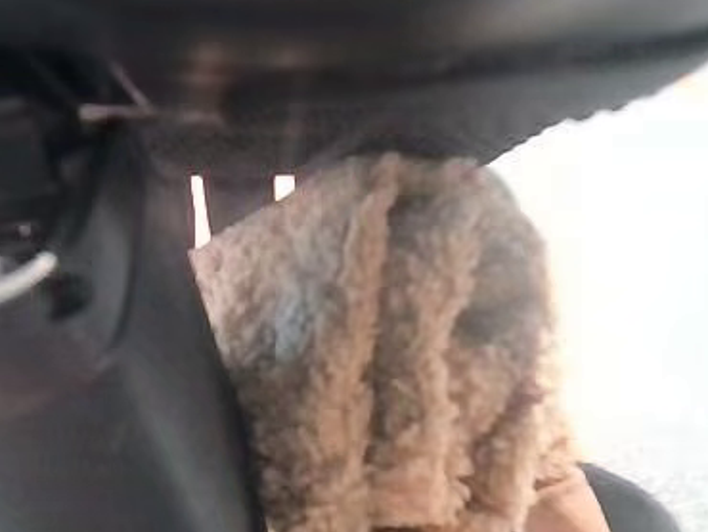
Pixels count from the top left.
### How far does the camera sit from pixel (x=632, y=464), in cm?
49.7

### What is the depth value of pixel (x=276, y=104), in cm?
6.2

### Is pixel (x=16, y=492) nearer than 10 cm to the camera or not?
Yes.

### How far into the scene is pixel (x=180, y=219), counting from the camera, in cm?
6.8

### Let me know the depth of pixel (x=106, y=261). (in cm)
5.4

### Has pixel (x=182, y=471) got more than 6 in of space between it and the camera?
No.

